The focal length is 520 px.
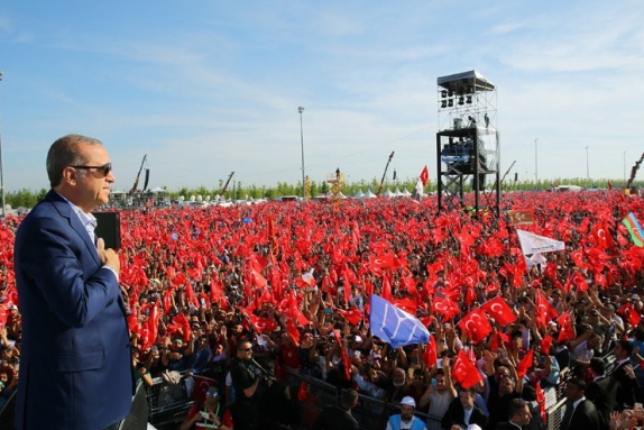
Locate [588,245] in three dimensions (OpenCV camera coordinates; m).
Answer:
(8.22, 0.93, 16.12)

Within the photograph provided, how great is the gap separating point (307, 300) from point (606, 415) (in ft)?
19.4

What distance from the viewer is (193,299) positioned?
11.3 metres

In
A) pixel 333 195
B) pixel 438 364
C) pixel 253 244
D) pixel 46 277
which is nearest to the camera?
pixel 46 277

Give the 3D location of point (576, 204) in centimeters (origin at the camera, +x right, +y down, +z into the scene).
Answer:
(1751, -70, 3601)

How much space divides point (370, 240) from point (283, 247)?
3934 millimetres

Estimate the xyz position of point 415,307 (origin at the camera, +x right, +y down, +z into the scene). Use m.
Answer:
(1.54, 1.51, 8.56)

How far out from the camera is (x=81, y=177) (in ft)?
6.01

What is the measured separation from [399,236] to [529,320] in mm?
12641

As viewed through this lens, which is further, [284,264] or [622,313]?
[284,264]

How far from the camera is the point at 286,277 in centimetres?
1210

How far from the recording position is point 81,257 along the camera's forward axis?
5.73 ft

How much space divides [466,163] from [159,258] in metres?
21.3

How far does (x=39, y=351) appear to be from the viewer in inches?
66.3

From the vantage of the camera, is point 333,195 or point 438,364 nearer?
point 438,364

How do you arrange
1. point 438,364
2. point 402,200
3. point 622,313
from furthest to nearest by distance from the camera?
point 402,200, point 622,313, point 438,364

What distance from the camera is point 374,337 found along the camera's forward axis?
810cm

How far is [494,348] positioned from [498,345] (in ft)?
0.55

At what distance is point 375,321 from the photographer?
697 cm

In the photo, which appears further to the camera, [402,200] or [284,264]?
[402,200]

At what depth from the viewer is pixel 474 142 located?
30856 millimetres

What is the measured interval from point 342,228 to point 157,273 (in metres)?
12.0

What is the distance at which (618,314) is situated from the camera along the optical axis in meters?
9.19
